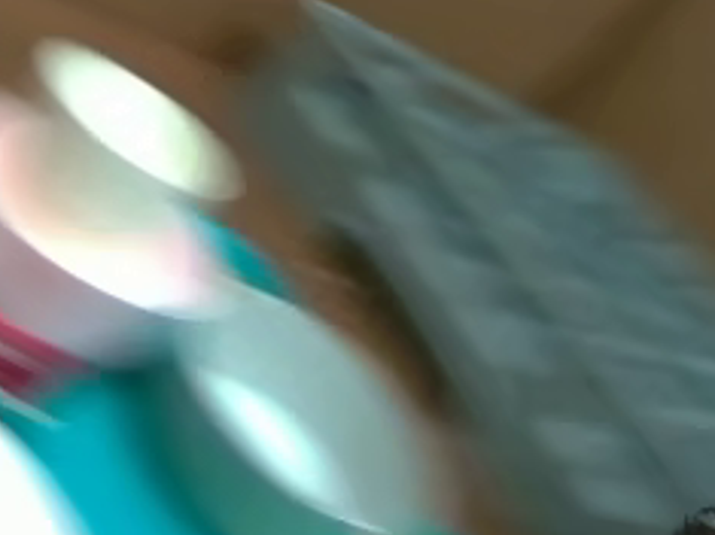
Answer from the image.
### What is the distance between the camera and the spot at (53, 22), in centimeters?
62.0 cm

### What distance is the spot at (643, 31) from the camera at, in centimeters?
104.7 cm

### Is the spot at (257, 50) nearer the camera than the spot at (302, 62), or is it the reverse?
the spot at (302, 62)

### does the spot at (707, 220) sit further than 250 cm away from the lens
True or false?
false

### What's the camera's distance to the spot at (205, 95), in centimeters?
71.8 cm

